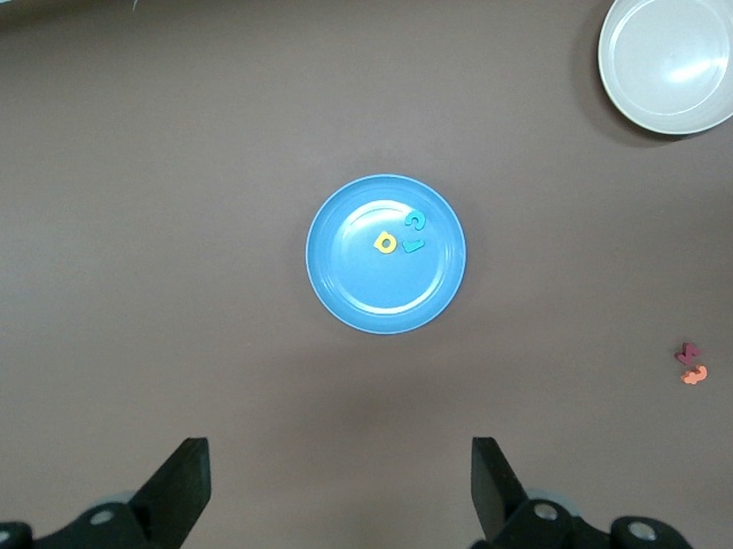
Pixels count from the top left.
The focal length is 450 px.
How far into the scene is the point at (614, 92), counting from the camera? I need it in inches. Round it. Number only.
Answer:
21
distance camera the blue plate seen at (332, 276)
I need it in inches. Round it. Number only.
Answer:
22
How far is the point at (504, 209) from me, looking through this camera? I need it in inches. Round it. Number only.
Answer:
22
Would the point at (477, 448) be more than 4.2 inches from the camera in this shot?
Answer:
Yes
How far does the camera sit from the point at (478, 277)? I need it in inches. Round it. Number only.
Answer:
22
